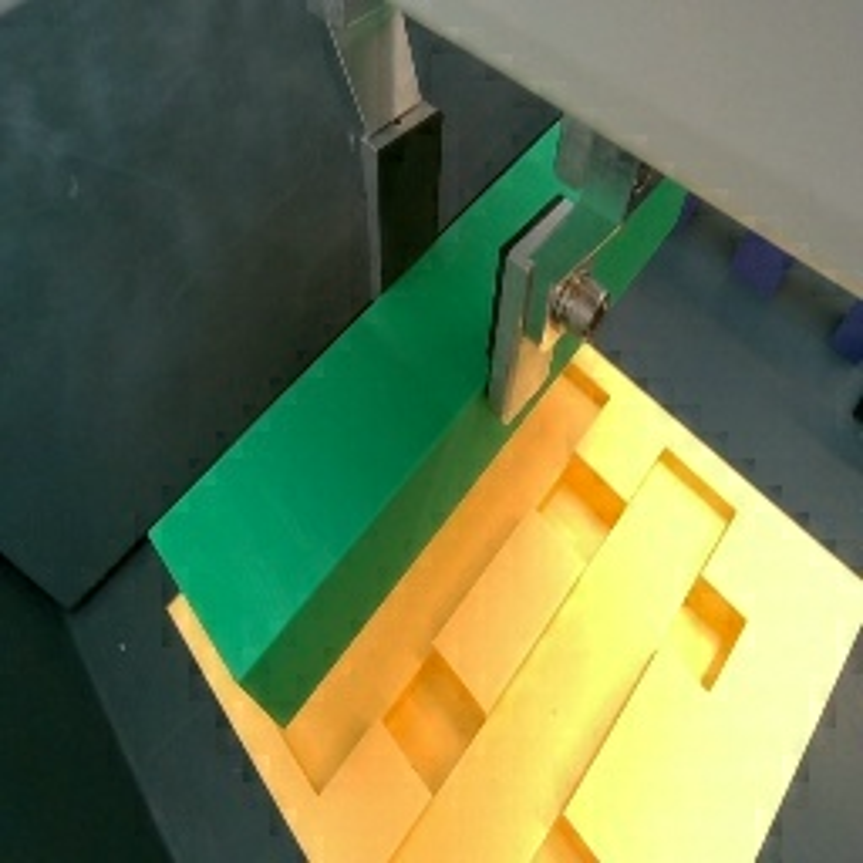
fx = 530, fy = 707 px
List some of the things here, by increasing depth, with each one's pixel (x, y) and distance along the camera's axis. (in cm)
1. yellow slotted board: [615, 648], 23.7 cm
2. blue block: [847, 338], 33.8 cm
3. blue block: [756, 261], 36.0 cm
4. blue block: [689, 210], 39.7 cm

